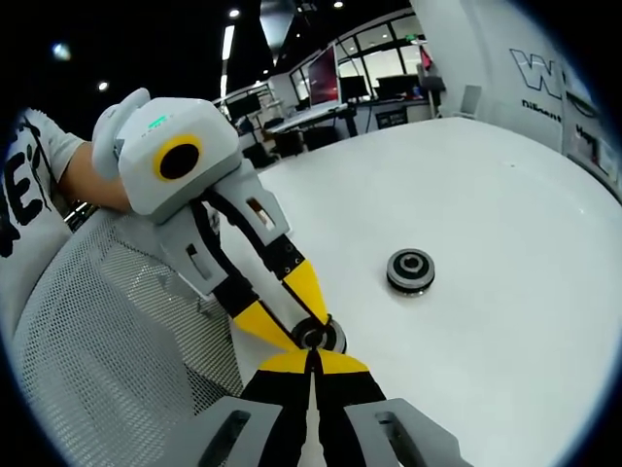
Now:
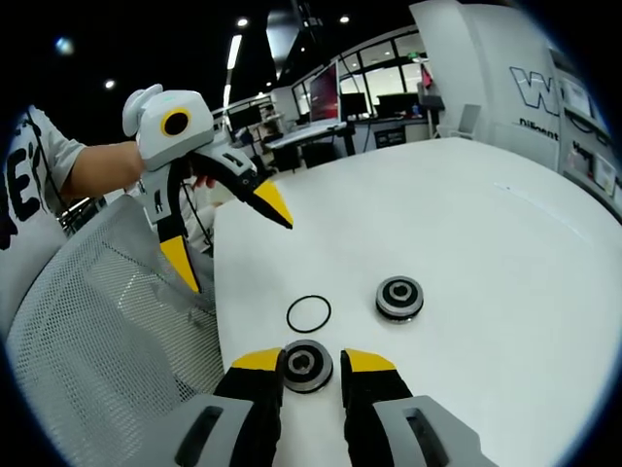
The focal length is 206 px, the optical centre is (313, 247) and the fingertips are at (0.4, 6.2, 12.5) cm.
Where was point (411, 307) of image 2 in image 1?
[423, 280]
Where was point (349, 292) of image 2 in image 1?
[359, 266]
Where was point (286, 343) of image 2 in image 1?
[297, 322]
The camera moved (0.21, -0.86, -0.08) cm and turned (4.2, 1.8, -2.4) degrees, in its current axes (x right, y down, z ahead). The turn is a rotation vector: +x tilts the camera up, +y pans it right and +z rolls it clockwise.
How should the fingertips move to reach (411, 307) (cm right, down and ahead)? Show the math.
Match in image 1: (423, 280)
Lens distortion: too large to triangulate
Estimated depth ≈ 14.6 cm
Right of the camera ≈ 7.8 cm
Down from the camera ≈ 4.8 cm
From the fingertips = (right, down, depth) - fingertips = (7.8, 4.8, 14.6) - (0.4, 6.2, 12.5) = (7.4, -1.4, 2.1) cm
Would the fingertips close on that exact spot? no
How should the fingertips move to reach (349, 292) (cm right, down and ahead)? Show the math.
Match in image 1: (359, 266)
Lens distortion: small
Without the rotation = (359, 266) rotated by (-4.2, -1.8, 2.4) degrees = (352, 283)
Parallax in y = 283 - 292 = -9 px, too small to triangulate
Estimated depth ≈ 19.9 cm
Right of the camera = (x - centre x) * depth / focal length = (349 - 313) * 19.9 / 206 = 3.5 cm
Down from the camera = (y - centre y) * depth / focal length = (292 - 247) * 19.9 / 206 = 4.3 cm
From the fingertips = (right, down, depth) - fingertips = (3.5, 4.3, 19.9) - (0.4, 6.2, 12.5) = (3.1, -1.9, 7.4) cm
Would the fingertips close on that exact spot? no
